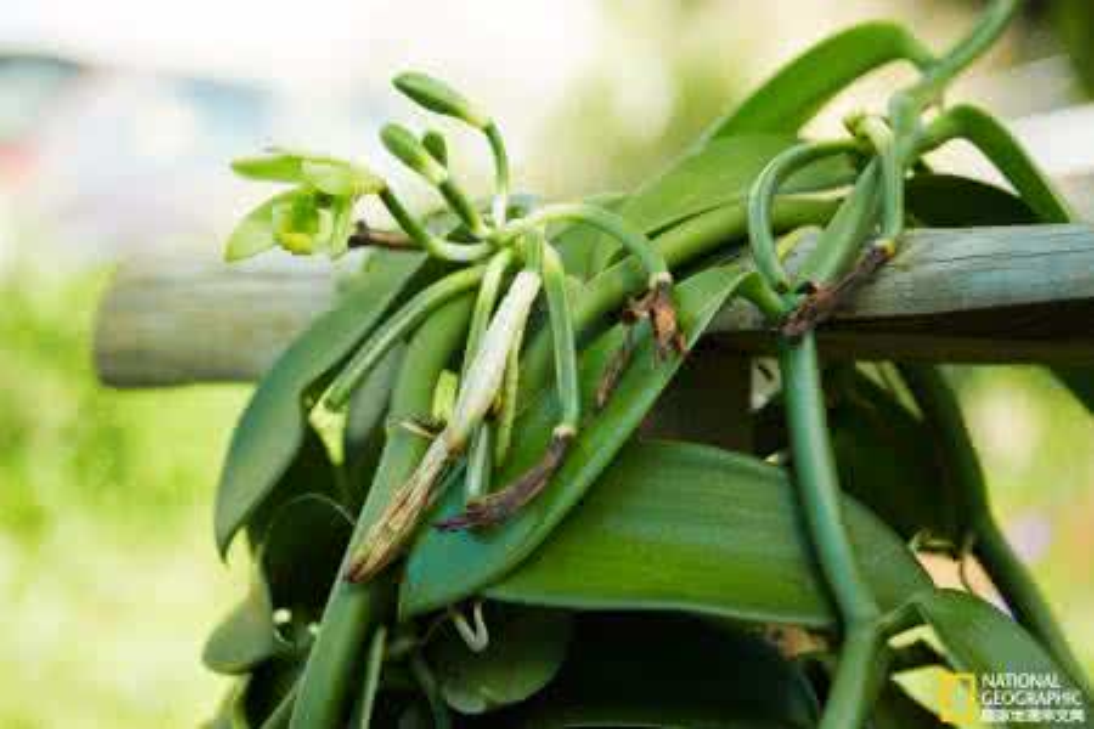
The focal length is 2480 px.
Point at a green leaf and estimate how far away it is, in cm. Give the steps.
Position in the image: (701, 543)
Edge pixels: (492, 586), (910, 552)
Apparent span = √((910 − 492)² + (586 − 552)²) = 419 px
Actual span ≈ 12.1 cm
Distance = focal length × actual span / apparent span = 2480 × 12.1 / 419 = 71.6 cm
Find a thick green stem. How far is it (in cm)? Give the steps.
Position in the image: (674, 256)
Edge pixels: (521, 373), (830, 200)
Apparent span = √((830 − 521)² + (373 − 200)²) = 354 px
Actual span ≈ 11.5 cm
Distance = focal length × actual span / apparent span = 2480 × 11.5 / 354 = 80.6 cm
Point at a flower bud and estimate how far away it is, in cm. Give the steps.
Position in the image: (438, 98)
Edge pixels: (397, 76), (489, 122)
Apparent span = √((489 − 397)² + (122 − 76)²) = 103 px
Actual span ≈ 3.1 cm
Distance = focal length × actual span / apparent span = 2480 × 3.1 / 103 = 74.6 cm
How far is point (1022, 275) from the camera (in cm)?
74.4
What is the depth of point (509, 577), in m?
0.708
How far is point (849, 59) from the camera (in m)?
0.948
